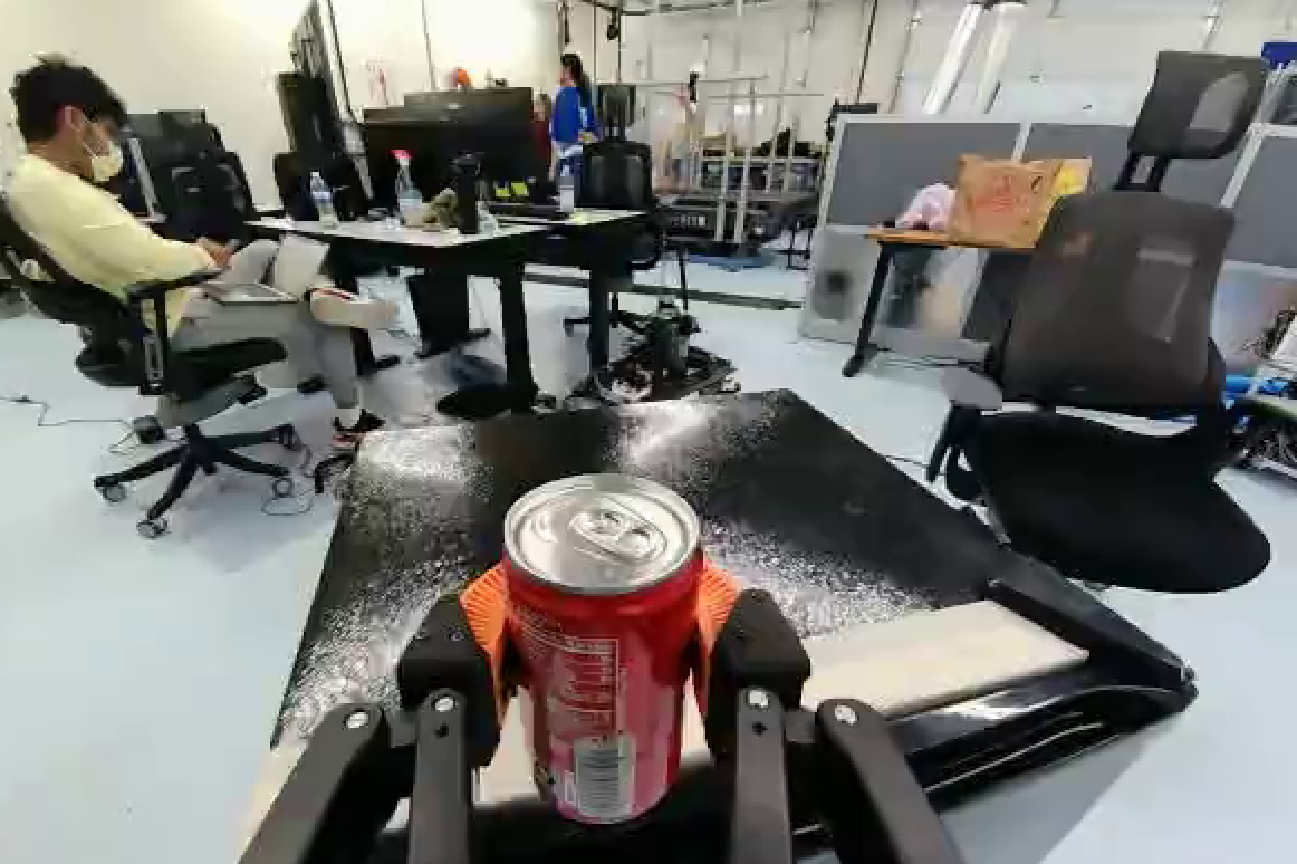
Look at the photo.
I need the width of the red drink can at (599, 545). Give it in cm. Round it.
About 5cm, judging by the image.
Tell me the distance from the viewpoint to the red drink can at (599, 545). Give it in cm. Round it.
The depth is 14cm.
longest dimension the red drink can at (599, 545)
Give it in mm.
around 115mm
